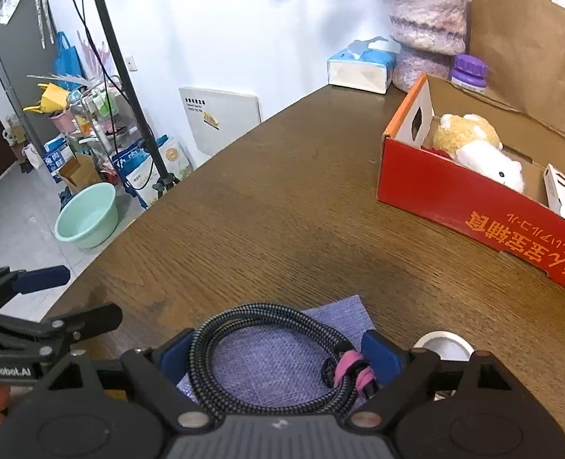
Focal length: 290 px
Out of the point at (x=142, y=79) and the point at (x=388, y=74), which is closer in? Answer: The point at (x=388, y=74) is in front.
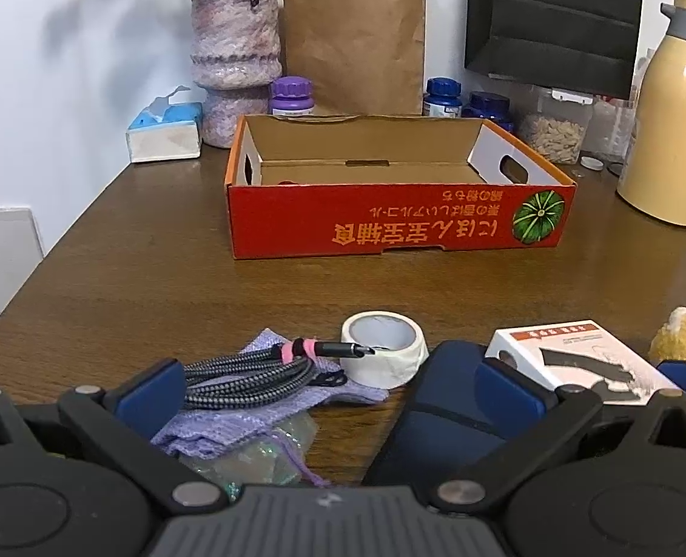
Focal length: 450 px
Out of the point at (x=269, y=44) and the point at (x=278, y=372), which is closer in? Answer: The point at (x=278, y=372) is in front.
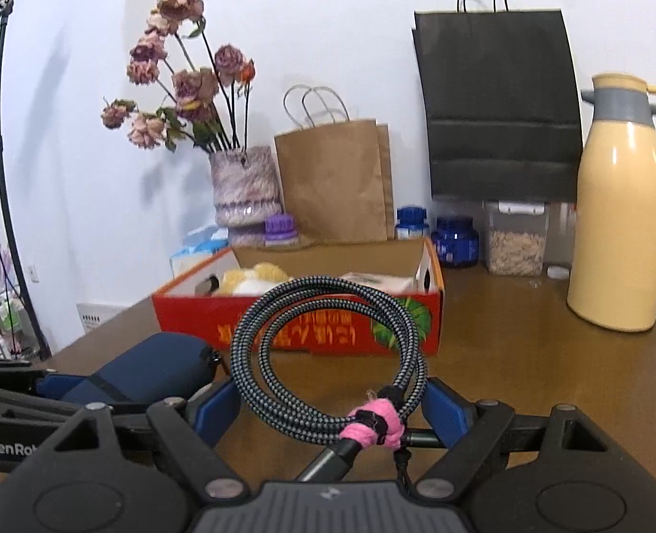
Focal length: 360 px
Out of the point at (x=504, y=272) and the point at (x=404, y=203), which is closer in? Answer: The point at (x=504, y=272) is in front.
